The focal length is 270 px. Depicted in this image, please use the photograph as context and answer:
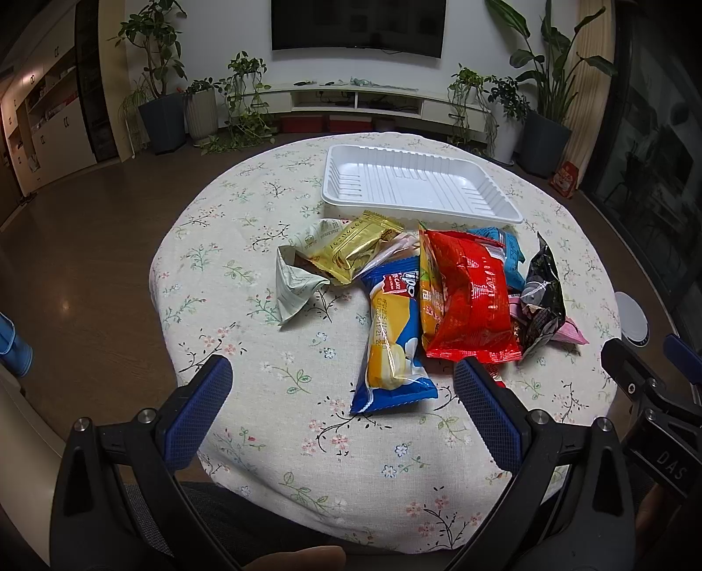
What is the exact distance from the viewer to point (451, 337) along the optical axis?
183 mm

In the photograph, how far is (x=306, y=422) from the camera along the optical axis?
171mm

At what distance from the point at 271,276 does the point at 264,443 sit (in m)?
0.170

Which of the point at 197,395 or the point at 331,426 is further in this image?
the point at 331,426

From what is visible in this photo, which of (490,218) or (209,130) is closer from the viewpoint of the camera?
(490,218)

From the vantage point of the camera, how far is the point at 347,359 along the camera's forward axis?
0.209 m

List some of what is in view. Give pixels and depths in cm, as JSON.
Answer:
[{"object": "black bag", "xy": [542, 294], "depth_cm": 20.3}, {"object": "gold packet", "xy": [351, 251], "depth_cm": 24.9}, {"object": "blue-and-yellow cake pack", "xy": [395, 338], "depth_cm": 18.8}, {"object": "red bag", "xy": [470, 299], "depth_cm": 17.9}, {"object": "empty white tray", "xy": [417, 185], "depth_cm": 42.9}, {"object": "pale green packet", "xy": [294, 286], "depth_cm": 21.6}]

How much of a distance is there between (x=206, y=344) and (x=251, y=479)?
4.70 inches

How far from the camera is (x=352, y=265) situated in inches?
9.64

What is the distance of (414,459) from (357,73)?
2398mm

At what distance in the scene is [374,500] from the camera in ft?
0.437

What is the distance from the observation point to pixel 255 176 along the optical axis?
436 mm

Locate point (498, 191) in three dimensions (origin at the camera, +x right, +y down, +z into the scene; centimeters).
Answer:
(25.6, -15.0, 37.7)

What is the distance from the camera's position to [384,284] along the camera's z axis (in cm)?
22.3

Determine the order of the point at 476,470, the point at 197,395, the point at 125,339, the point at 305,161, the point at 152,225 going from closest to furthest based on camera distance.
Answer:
the point at 197,395 < the point at 476,470 < the point at 305,161 < the point at 125,339 < the point at 152,225

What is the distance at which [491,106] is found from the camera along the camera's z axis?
64.35 inches

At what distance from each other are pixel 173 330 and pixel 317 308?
140mm

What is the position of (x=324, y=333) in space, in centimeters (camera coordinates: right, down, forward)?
(-1.5, 4.2, 22.4)
